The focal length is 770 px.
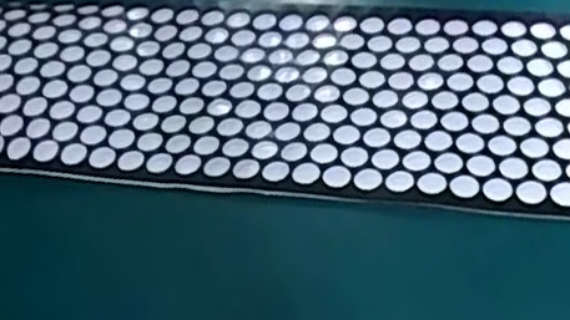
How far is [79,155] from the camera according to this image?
12.00 inches

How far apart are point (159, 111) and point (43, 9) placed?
7.5 centimetres

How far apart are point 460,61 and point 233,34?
97mm

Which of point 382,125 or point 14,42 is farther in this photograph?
point 14,42

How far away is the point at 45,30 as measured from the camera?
1.125ft

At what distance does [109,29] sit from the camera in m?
0.342

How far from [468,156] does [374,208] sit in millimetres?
40

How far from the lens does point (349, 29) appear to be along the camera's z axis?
1.093ft

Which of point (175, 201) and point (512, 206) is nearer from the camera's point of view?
point (512, 206)

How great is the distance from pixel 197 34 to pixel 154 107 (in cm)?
4.4

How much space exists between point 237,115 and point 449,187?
8.9 cm

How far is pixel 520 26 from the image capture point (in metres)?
0.317

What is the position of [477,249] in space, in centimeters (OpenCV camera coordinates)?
(7.1, 3.3, 27.8)

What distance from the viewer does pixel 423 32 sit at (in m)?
0.325

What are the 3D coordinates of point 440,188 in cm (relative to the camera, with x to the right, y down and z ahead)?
(5.6, 1.0, 27.4)

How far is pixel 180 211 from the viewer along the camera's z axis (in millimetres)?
294

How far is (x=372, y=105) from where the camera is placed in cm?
30.2

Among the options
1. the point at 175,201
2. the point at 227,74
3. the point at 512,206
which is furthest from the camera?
the point at 227,74

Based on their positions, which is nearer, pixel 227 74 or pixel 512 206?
pixel 512 206

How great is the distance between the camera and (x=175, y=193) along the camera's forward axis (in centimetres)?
29.4

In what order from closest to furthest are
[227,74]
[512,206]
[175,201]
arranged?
[512,206] < [175,201] < [227,74]

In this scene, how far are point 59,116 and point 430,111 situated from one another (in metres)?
0.146

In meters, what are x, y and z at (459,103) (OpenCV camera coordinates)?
(0.067, -0.021, 0.297)
